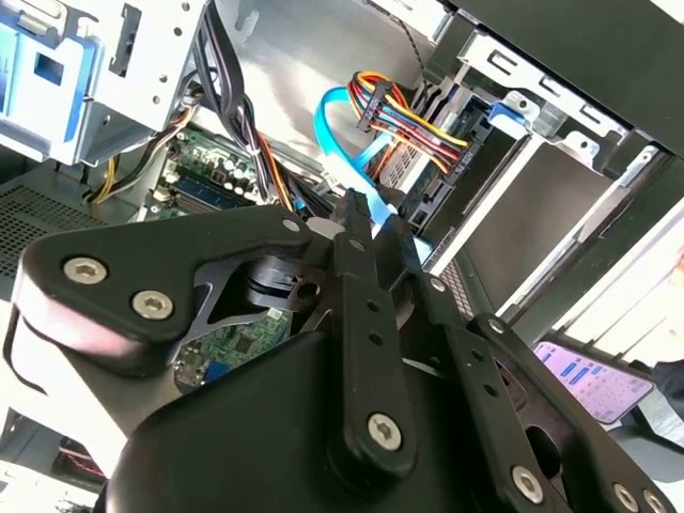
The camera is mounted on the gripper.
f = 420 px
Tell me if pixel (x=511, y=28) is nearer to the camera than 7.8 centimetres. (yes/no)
No.
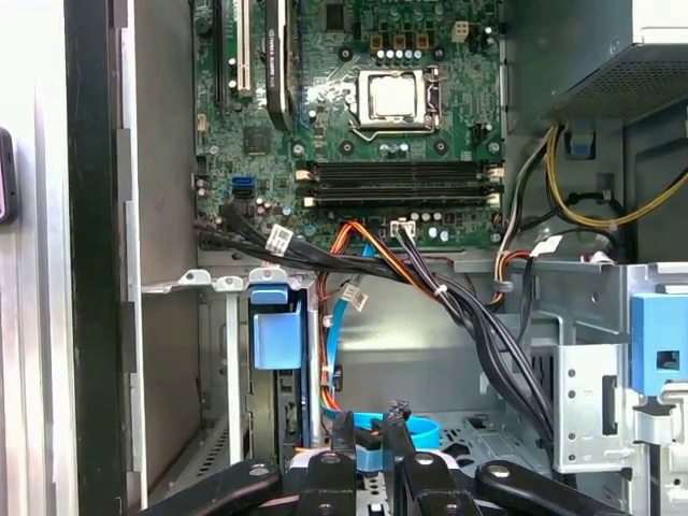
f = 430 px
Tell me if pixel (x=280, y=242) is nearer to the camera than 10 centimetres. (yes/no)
No.
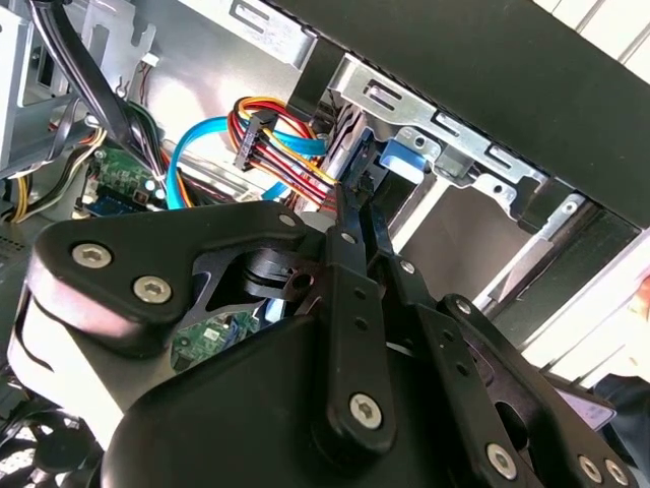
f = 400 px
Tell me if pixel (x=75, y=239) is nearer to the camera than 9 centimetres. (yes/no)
Yes.
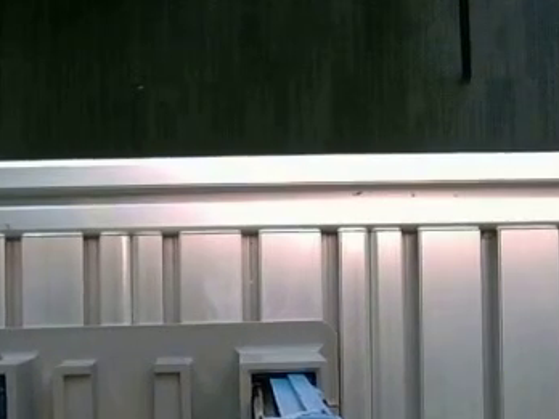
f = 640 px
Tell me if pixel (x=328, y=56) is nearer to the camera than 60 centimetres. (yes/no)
No.
